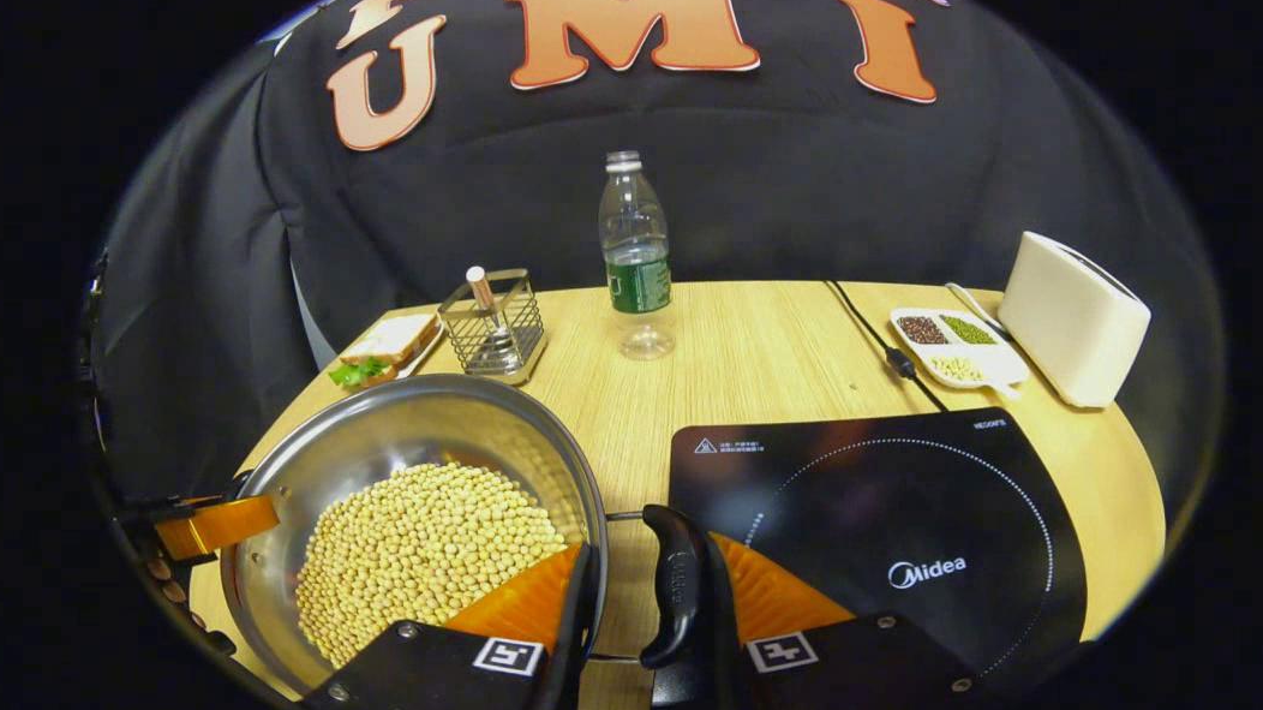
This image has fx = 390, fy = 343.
Prompt: Width of the bottle please.
Response: 2.3in or so.

